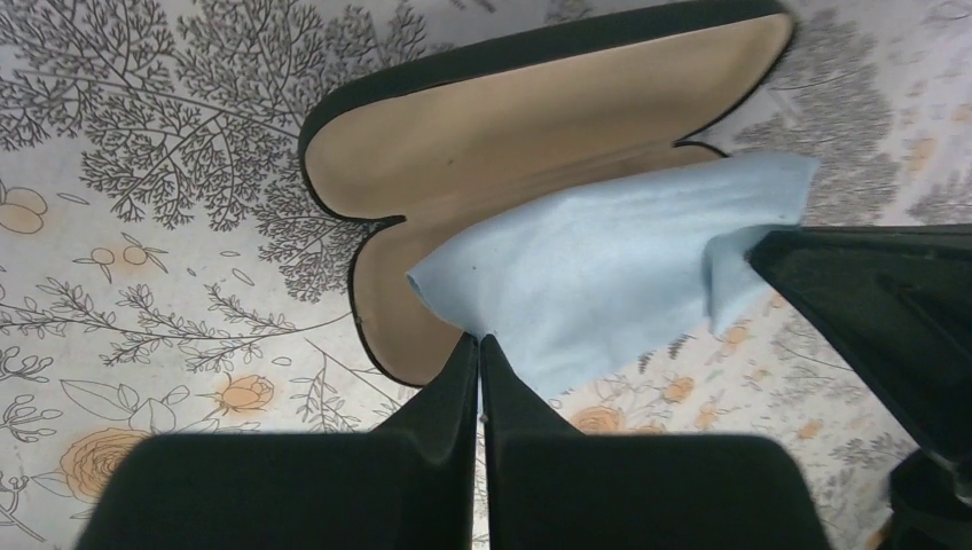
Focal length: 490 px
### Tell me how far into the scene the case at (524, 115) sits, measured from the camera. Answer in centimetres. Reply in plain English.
The z-distance from the camera to the case at (524, 115) is 16.0 centimetres.

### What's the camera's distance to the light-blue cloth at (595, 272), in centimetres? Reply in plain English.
From the lens, the light-blue cloth at (595, 272) is about 15.7 centimetres away.

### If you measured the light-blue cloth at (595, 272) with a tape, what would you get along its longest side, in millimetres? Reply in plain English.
Based on the photo, the length of the light-blue cloth at (595, 272) is estimated at 114 millimetres.

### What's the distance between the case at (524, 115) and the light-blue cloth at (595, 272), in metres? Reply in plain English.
The actual distance between the case at (524, 115) and the light-blue cloth at (595, 272) is close to 0.056 metres.

